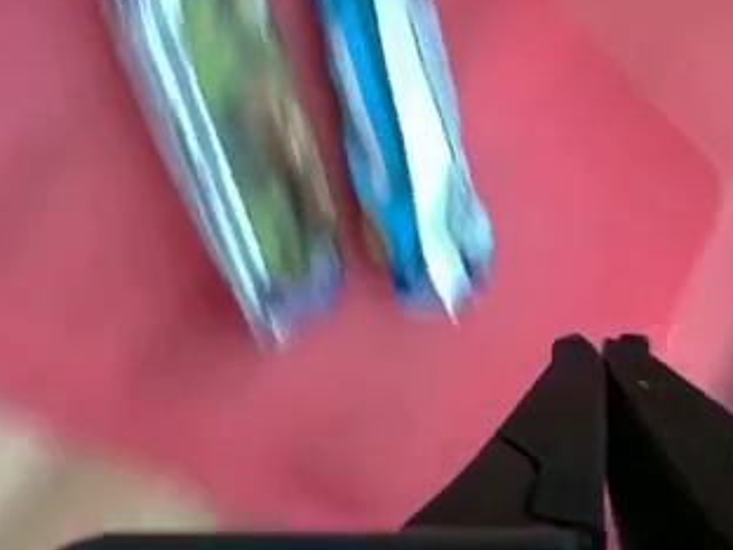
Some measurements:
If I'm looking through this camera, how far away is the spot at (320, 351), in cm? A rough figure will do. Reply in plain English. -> I'd estimate 23 centimetres.
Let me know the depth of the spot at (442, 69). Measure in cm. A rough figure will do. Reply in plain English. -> Looks like 21 centimetres.
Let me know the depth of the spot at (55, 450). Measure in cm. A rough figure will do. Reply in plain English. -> The spot at (55, 450) sits about 20 centimetres away.
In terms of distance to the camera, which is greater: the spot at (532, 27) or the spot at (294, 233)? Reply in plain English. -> It's the spot at (532, 27).
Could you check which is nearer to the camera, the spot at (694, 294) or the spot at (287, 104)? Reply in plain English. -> Pretty sure it's the spot at (287, 104).
